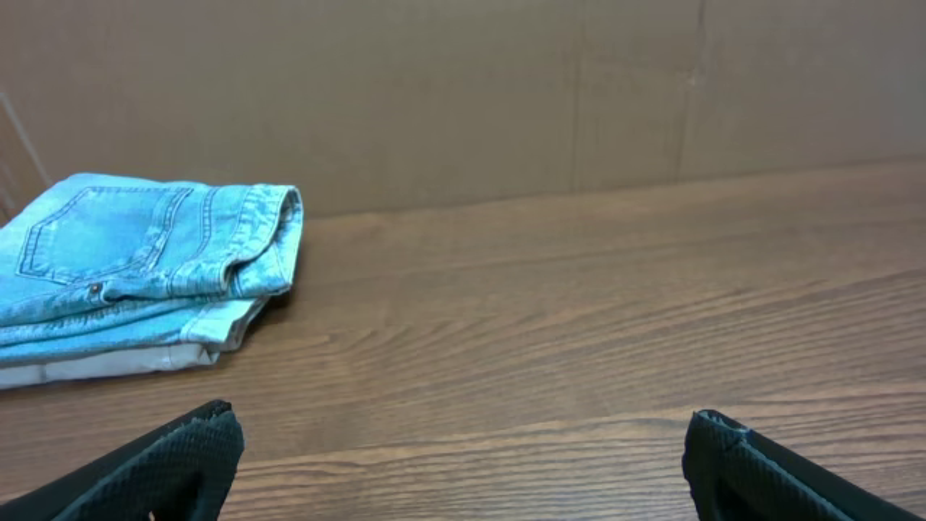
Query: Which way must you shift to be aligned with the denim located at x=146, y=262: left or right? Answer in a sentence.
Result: With respect to the fingers, the denim located at x=146, y=262 is located on the left.
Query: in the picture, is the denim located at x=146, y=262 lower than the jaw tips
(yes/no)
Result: No.
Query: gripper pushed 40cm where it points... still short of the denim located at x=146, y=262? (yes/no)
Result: No
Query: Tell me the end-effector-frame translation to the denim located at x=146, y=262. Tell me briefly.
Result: Move the gripper 26.9cm left, 10.2cm down and 28.2cm forward.
